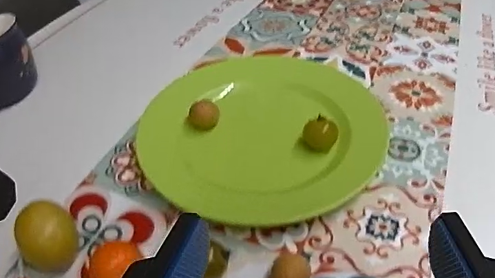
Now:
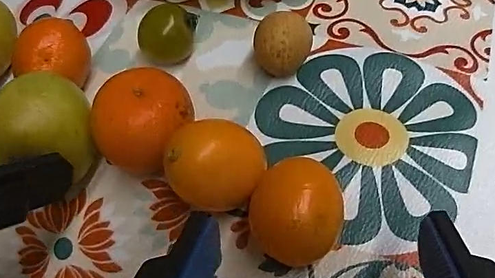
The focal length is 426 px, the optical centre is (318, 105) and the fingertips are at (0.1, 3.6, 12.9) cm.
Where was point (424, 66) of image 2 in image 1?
out of view
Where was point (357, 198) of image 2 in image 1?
out of view
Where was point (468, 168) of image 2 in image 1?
out of view
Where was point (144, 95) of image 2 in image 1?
out of view
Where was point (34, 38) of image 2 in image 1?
[105, 260]
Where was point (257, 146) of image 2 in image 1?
out of view
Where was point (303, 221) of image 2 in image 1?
out of view
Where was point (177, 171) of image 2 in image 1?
out of view
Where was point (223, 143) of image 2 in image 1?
out of view
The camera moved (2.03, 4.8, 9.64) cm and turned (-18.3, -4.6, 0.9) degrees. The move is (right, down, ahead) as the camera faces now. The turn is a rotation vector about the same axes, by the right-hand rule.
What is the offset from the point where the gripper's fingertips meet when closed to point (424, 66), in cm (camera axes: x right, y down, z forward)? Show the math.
In image 1: out of view, so can't triangulate
Depth by eye ≈ 18.9 cm
Right of the camera = (x - centre x) * depth / focal length = (424 - 318) * 18.9 / 426 = 4.7 cm
Down from the camera = (y - centre y) * depth / focal length = (66 - 105) * 18.9 / 426 = -1.7 cm
From the fingertips = (right, down, depth) - fingertips = (4.7, -1.7, 18.9) - (0.1, 3.6, 12.9) = (4.6, -5.3, 6.0) cm
If I closed now, would that point be between the fingertips? no
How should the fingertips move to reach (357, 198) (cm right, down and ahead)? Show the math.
In image 1: out of view, so can't triangulate
Depth by eye ≈ 15.4 cm
Right of the camera = (x - centre x) * depth / focal length = (357 - 318) * 15.4 / 426 = 1.4 cm
Down from the camera = (y - centre y) * depth / focal length = (198 - 105) * 15.4 / 426 = 3.4 cm
From the fingertips = (right, down, depth) - fingertips = (1.4, 3.4, 15.4) - (0.1, 3.6, 12.9) = (1.3, -0.2, 2.5) cm
If I closed now, would that point be between the fingertips? no
